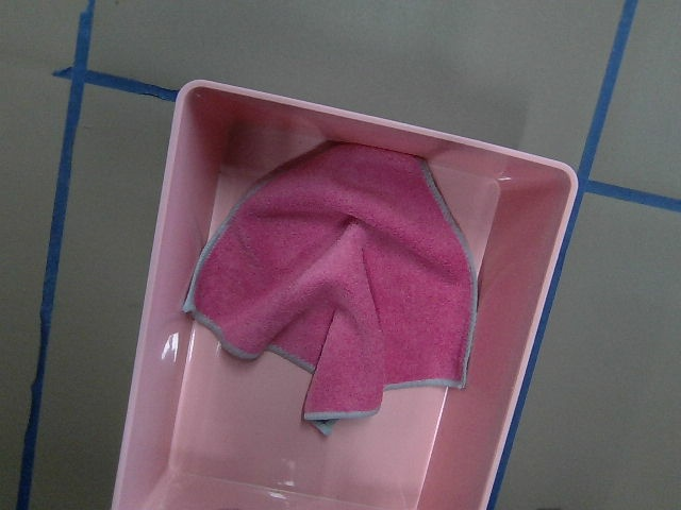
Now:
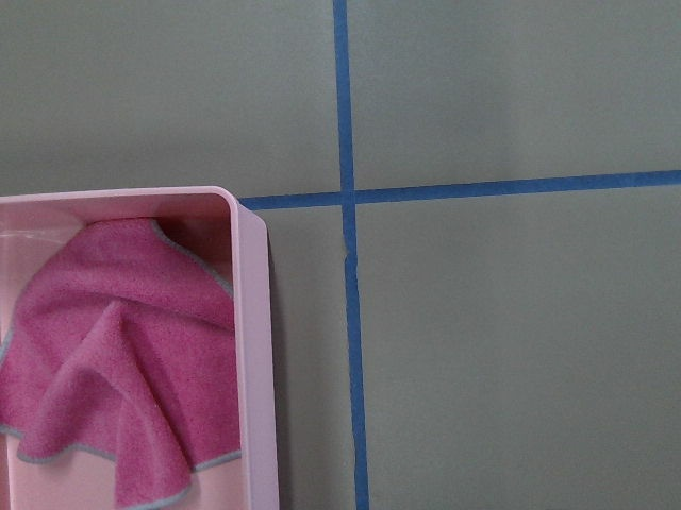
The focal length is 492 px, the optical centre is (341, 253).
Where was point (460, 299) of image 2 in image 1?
[641, 296]
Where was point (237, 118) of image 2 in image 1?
[508, 81]
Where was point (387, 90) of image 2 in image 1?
[646, 99]
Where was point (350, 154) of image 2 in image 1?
[596, 147]
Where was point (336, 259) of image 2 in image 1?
hidden
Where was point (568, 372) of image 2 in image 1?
out of view
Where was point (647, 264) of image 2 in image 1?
out of view
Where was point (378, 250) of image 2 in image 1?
[591, 238]
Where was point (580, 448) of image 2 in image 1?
out of view
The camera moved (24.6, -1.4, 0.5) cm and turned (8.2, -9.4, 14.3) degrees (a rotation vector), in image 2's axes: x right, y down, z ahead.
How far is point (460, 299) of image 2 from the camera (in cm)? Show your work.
Match in image 1: (641, 296)
Lens distortion: small
Corrected for the turn = (641, 296) rotated by (-8.2, 9.4, -14.3) degrees = (781, 280)
Disparity in x = 781 - 460 = 321 px
Pixels from centre = 781 - 341 = 440 px
Depth = (focal length * move right - pixels from centre * move ahead) / disparity = (492 * 24.6 - 440 * 0.5) / 321 = (12103.2 - 220) / 321 = 11883.2 / 321 = 37.0 cm
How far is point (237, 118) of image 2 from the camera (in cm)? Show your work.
Match in image 1: (508, 81)
Lens distortion: small
Corrected for the turn = (508, 81) rotated by (-8.2, 9.4, -14.3) degrees = (552, 102)
Disparity in x = 552 - 237 = 315 px
Pixels from centre = 552 - 341 = 211 px
Depth = (focal length * move right - pixels from centre * move ahead) / disparity = (492 * 24.6 - 211 * 0.5) / 315 = (12103.2 - 105.5) / 315 = 11997.7 / 315 = 38.1 cm
